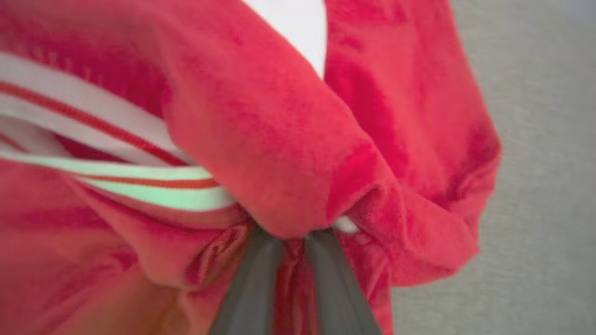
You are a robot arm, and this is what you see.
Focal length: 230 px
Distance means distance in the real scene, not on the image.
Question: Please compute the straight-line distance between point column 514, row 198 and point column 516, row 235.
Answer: 1.0 inches

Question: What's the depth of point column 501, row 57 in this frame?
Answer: 6.9 inches

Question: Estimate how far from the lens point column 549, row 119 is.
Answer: 6.7 inches

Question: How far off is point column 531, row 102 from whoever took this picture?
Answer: 6.7 inches

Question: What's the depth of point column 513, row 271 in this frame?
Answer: 5.4 inches

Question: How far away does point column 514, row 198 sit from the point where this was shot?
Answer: 5.8 inches

